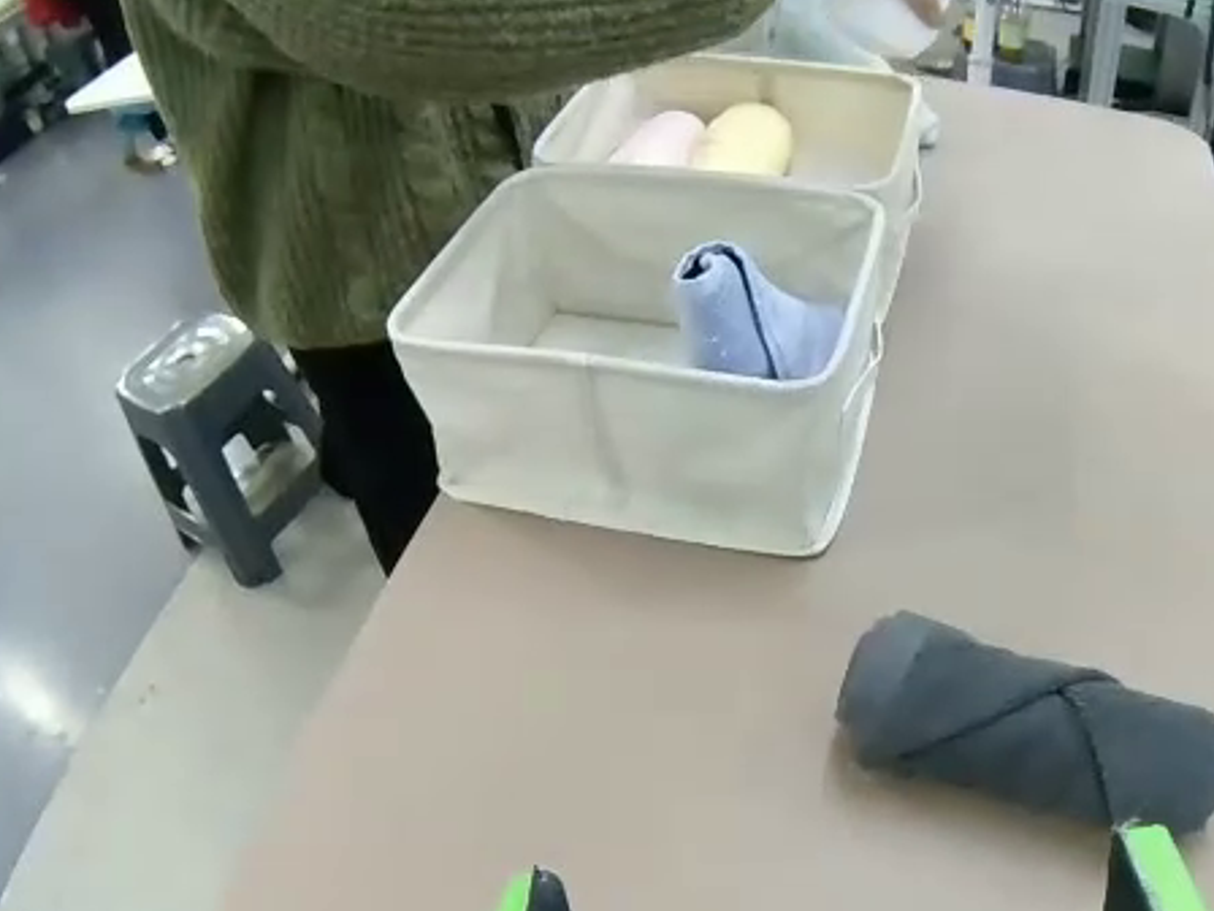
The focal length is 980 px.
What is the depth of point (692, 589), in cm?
61.2
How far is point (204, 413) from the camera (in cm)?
151.9
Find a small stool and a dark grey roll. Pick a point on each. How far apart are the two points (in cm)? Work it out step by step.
Small stool: at (212, 421), depth ≈ 154.3 cm
Dark grey roll: at (1039, 725), depth ≈ 46.6 cm
Difference in the image plane ≈ 112.3 cm
Depth difference = 154.3 - 46.6 = 107.7 cm
Straight-line distance = √(difference in the image plane² + depth difference²) = √(112.3² + 107.7²) = 155.6 cm
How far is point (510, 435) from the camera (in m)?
0.596
